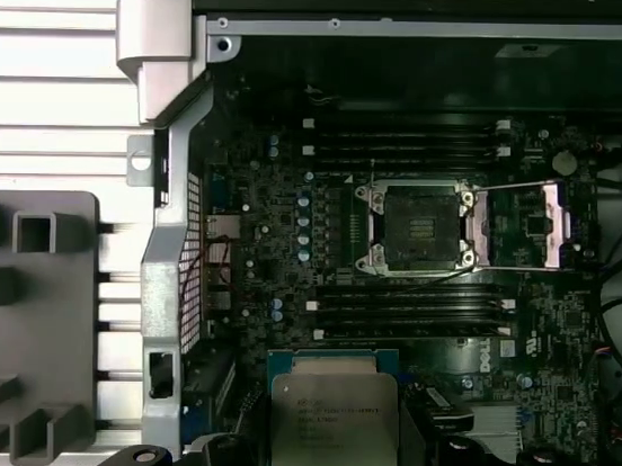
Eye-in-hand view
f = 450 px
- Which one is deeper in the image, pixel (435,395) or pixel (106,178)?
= pixel (106,178)
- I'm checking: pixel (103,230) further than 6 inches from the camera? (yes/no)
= yes
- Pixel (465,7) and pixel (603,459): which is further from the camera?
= pixel (603,459)
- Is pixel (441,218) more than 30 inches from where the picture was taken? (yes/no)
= no
